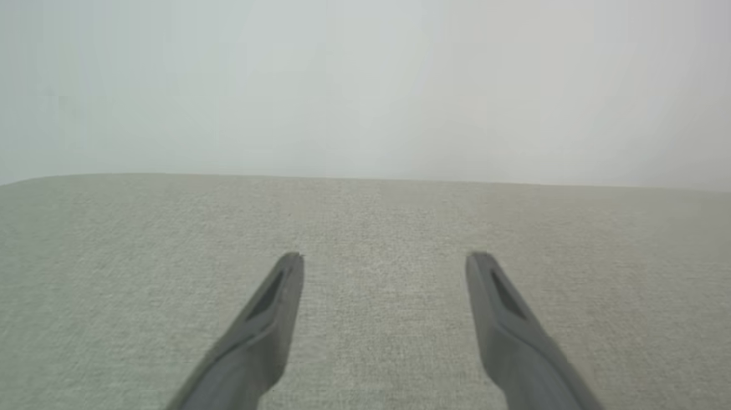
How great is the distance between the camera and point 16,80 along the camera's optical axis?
1.584 ft

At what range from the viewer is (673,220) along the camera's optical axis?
0.343 m

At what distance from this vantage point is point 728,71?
51.9cm

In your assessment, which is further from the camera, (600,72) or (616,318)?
(600,72)

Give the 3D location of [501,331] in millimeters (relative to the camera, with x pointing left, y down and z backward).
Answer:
(-26, 25, -77)

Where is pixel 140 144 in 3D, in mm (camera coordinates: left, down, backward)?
(284, -77, -526)

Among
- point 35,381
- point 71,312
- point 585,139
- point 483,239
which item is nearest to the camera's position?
point 35,381

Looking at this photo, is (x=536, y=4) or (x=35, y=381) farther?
(x=536, y=4)

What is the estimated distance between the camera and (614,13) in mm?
480

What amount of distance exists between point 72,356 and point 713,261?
0.405 meters

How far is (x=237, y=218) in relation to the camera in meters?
0.304

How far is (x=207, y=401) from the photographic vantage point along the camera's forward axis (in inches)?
2.61

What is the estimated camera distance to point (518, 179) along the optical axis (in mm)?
577

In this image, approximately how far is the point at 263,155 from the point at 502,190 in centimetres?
31.0

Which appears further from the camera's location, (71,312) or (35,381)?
(71,312)

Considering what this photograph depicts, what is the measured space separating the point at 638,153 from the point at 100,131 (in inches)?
28.36

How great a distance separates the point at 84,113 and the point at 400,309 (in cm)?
48.8

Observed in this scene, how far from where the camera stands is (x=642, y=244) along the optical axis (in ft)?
0.979

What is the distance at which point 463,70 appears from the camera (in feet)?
1.650

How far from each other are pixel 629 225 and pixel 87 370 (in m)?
0.378

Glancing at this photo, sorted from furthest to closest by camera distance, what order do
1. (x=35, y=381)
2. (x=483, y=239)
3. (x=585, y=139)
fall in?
(x=585, y=139) → (x=483, y=239) → (x=35, y=381)

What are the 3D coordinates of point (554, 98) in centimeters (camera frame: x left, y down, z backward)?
(-24.5, -13.8, -52.6)

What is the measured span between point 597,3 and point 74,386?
591mm
